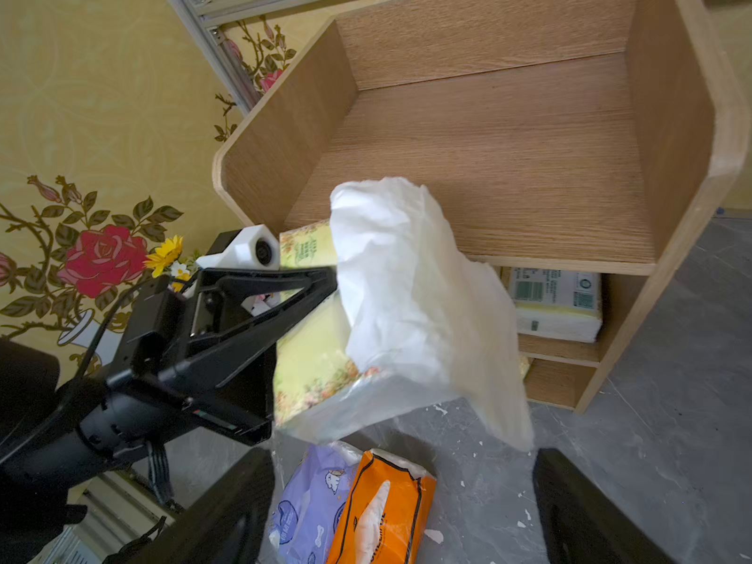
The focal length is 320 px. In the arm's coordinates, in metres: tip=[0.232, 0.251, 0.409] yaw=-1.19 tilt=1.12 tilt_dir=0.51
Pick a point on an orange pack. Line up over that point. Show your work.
Orange pack: pixel (389, 500)
Going straight down, the gripper lands at: (481, 521)
Error right in the image ~ -0.102 m
Error up in the image ~ 0.018 m
Image right, in the arm's axes = (cos(yaw), sin(yaw)) = (cos(-1.19), sin(-1.19)) = (0.372, -0.928)
Image up, in the arm's axes = (-sin(yaw), cos(yaw)) = (0.928, 0.372)
Move = error right * image right + error up * image up = -0.102 * (0.372, -0.928) + 0.018 * (0.928, 0.372) = (-0.021, 0.101) m
Goal = tip + move = (0.232, 0.251) + (-0.021, 0.101) = (0.211, 0.352) m
Distance to move = sqrt((-0.021)**2 + 0.101**2) = 0.103 m
Lined up to begin with (within 0.02 m)? 0.103 >= 0.02, so no
